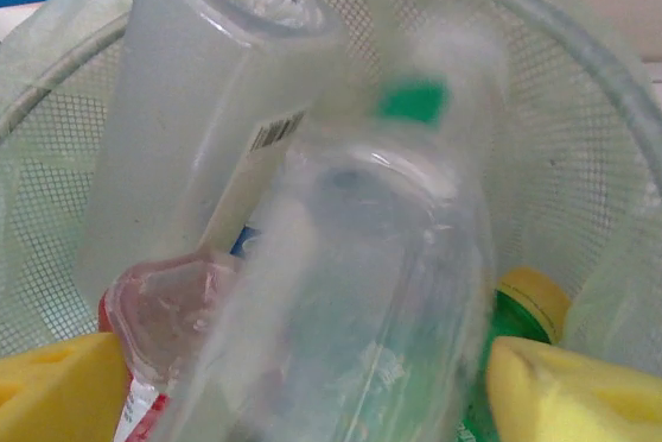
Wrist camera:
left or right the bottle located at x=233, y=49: left
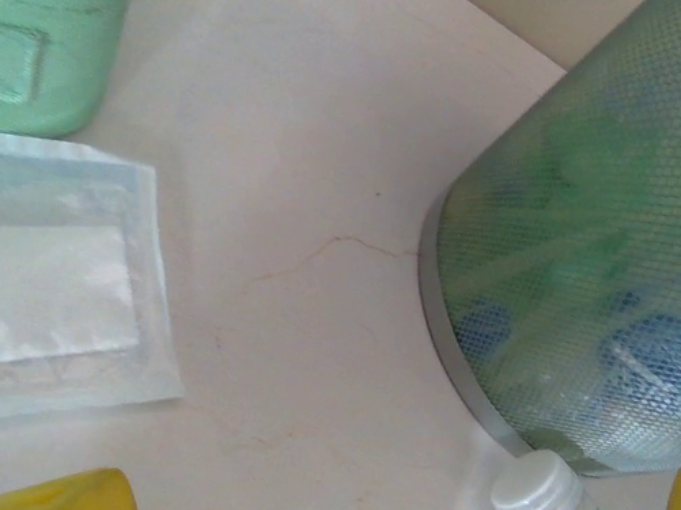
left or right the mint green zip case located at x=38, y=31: left
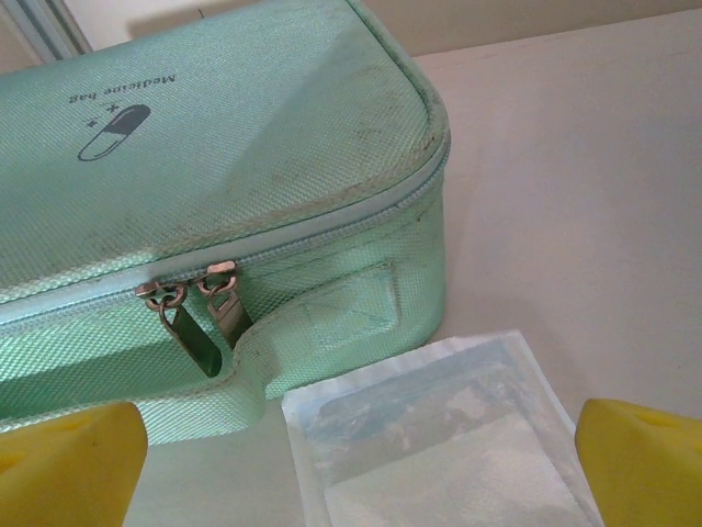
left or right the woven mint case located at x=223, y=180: left
